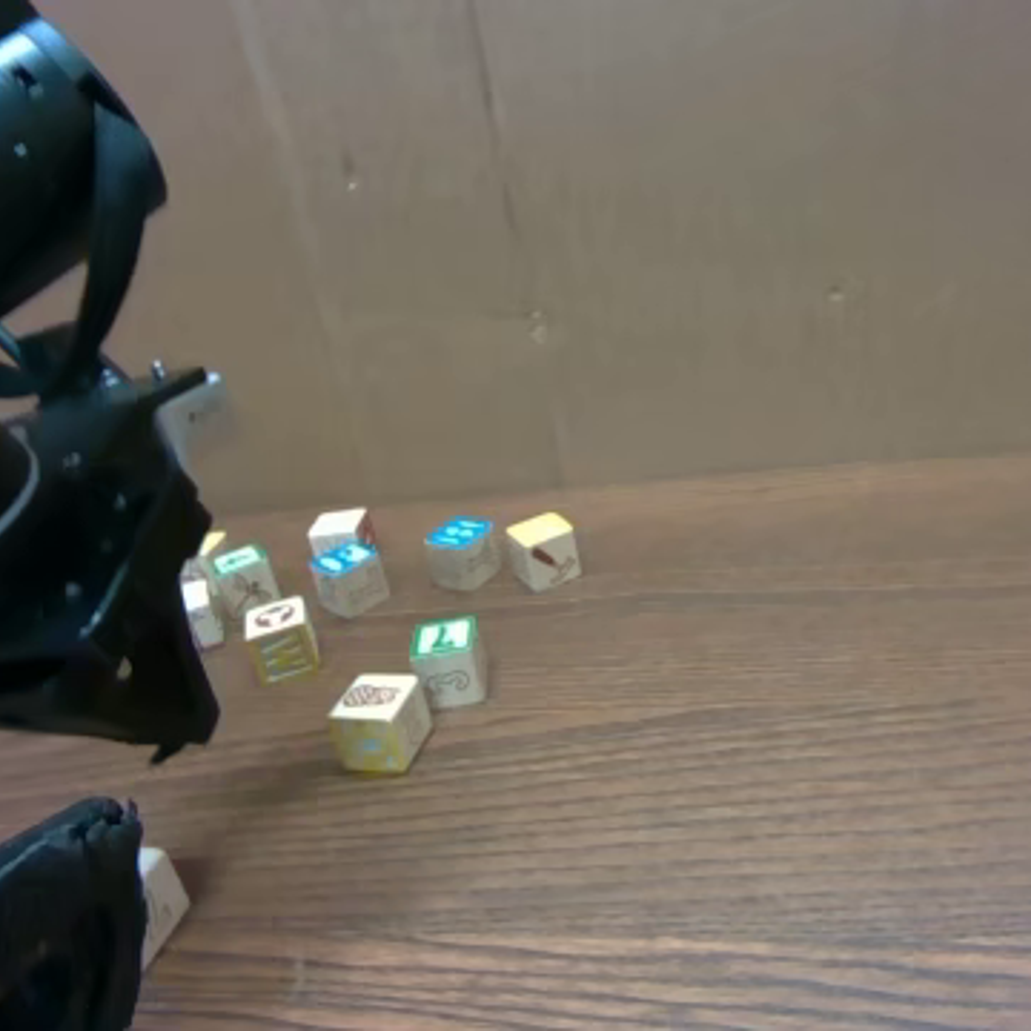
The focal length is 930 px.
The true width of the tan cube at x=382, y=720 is 4cm.
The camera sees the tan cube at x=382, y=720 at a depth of 39cm.
